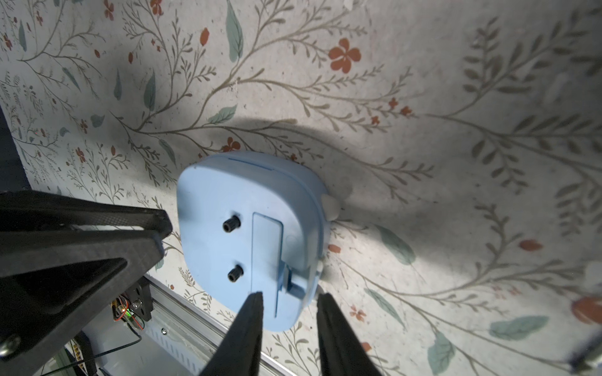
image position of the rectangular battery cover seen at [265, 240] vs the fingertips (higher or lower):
higher
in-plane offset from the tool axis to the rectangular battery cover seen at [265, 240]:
14 millimeters to the left, 17 millimeters up
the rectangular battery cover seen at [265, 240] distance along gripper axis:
20 millimeters
